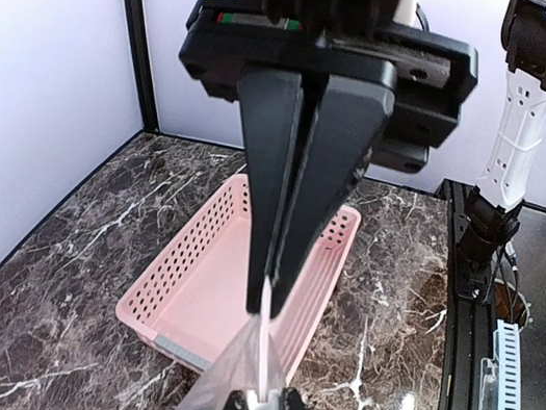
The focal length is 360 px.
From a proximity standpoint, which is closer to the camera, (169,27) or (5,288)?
(5,288)

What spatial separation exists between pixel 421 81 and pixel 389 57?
0.59 inches

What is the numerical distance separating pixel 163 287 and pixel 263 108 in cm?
39.5

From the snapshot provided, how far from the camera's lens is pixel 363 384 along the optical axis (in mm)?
390

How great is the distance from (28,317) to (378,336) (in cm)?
50.4

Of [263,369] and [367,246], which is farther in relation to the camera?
[367,246]

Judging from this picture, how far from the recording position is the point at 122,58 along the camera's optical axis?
723mm

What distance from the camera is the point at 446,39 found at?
0.318 ft

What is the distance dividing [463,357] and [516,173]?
0.253m

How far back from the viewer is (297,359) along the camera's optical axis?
33.5 cm

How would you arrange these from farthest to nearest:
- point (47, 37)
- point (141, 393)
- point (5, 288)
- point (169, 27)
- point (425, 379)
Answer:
point (169, 27) → point (47, 37) → point (5, 288) → point (425, 379) → point (141, 393)

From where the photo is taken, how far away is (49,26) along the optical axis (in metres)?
0.505

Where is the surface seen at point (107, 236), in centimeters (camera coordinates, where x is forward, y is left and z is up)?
(56.0, 28.0, -5.3)

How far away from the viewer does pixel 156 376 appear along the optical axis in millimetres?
388

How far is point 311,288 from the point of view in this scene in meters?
0.491

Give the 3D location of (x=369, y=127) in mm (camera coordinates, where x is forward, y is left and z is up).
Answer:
(96, -27, 22)

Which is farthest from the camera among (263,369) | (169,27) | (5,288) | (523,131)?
(169,27)

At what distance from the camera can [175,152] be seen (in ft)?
2.475

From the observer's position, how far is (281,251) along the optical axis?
107 mm

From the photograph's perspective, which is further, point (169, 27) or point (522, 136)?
point (169, 27)

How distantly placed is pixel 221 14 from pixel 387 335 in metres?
0.444

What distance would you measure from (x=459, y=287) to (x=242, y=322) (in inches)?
13.04

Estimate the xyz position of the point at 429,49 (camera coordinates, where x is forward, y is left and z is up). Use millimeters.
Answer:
(98, -49, 49)
